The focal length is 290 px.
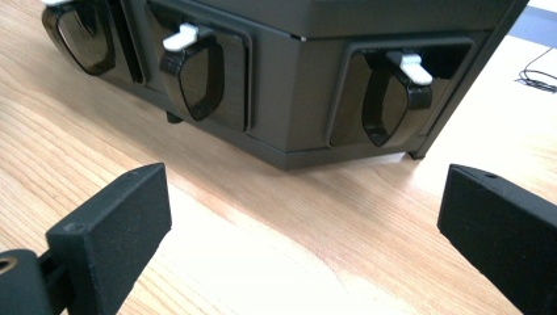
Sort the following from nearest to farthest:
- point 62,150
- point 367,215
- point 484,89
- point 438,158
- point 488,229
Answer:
point 488,229 → point 367,215 → point 62,150 → point 438,158 → point 484,89

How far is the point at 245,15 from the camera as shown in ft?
0.519

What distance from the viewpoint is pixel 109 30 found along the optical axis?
0.219 m

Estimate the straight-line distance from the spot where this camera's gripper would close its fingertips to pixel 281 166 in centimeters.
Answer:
11.9

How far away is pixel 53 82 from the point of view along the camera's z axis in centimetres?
30.3

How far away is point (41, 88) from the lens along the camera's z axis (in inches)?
11.61

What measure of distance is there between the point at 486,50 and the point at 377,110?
77 millimetres

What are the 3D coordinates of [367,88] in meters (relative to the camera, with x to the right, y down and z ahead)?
(0.058, -0.044, 0.184)

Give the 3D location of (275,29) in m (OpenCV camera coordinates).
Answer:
(-0.001, -0.069, 0.154)

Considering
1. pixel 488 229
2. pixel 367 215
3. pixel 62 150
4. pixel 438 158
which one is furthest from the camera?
pixel 438 158

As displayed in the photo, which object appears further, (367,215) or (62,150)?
(62,150)

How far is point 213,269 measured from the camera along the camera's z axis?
0.602ft

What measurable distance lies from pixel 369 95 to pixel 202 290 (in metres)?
0.164

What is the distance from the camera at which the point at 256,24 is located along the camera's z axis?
0.158m

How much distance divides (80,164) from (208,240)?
0.425 ft

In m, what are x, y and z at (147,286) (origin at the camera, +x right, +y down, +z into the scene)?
(-0.080, 0.080, 0.174)

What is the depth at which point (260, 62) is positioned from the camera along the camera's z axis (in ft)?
0.564

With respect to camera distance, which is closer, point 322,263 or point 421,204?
point 322,263

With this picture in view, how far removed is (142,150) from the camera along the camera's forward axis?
247mm

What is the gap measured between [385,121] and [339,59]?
0.061m

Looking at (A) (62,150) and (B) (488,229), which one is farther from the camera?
(A) (62,150)

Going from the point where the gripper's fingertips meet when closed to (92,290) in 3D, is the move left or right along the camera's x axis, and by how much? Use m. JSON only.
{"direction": "left", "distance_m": 0.047}

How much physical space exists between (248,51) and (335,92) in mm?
59

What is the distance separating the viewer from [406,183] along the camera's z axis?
0.806 ft

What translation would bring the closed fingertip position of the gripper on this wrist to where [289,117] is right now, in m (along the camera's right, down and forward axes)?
(-0.001, -0.033, 0.077)

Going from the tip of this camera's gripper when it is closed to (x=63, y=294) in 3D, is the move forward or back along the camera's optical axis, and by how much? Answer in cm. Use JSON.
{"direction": "back", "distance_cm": 5.7}

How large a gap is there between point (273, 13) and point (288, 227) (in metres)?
0.140
